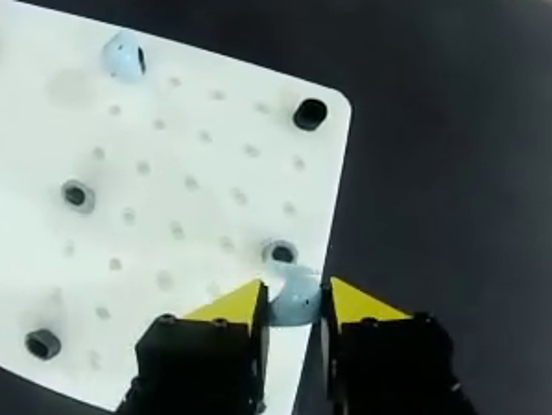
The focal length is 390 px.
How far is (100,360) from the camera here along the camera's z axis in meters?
0.13

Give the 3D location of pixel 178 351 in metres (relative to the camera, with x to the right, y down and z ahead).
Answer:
(-0.021, 0.032, 0.080)

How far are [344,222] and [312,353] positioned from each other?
0.06 m

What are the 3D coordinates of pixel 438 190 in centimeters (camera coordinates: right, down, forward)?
(8.1, -0.7, 18.5)

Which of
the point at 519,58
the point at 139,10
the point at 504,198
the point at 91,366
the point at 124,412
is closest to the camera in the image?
the point at 124,412

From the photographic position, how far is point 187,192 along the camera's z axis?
0.15 m

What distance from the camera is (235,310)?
95 mm

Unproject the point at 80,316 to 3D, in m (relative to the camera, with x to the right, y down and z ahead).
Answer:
(-0.076, 0.045, 0.135)

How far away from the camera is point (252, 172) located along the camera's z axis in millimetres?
160

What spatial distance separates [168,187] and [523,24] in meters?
0.28

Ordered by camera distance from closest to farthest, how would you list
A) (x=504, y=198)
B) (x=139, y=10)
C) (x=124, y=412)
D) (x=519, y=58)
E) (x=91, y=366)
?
(x=124, y=412) → (x=91, y=366) → (x=139, y=10) → (x=504, y=198) → (x=519, y=58)

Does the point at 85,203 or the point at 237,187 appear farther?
the point at 237,187

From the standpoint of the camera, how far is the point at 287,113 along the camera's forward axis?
16.8 centimetres

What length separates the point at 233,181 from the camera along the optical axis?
0.518ft

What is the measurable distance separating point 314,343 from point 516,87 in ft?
0.67

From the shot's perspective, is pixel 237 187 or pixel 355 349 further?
pixel 237 187

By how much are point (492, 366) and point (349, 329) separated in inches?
5.68

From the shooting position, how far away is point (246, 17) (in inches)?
6.98

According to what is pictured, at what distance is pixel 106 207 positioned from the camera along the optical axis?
144mm

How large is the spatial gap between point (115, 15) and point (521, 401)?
304 mm

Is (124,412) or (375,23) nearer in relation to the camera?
(124,412)

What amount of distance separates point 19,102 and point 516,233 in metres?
0.26

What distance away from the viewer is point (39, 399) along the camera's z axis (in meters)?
0.13
